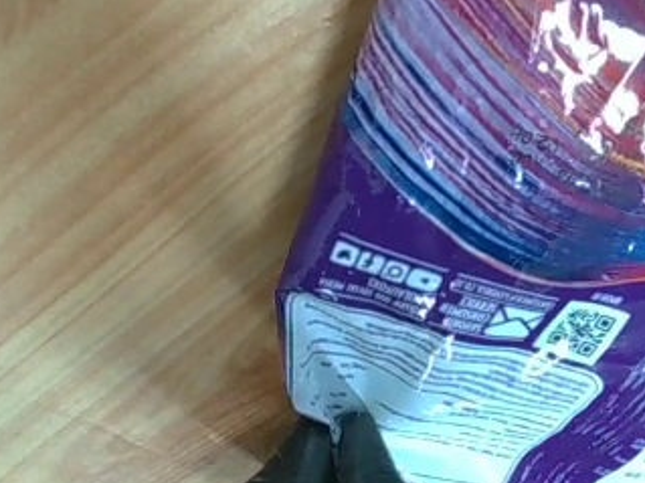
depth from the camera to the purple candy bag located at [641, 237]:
0.118 metres
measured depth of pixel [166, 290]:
0.129 metres
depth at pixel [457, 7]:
0.103 metres
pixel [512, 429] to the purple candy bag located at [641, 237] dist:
0.044 metres
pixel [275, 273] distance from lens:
0.134 metres
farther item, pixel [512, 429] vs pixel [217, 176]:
pixel [512, 429]
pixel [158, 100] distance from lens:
0.111 metres
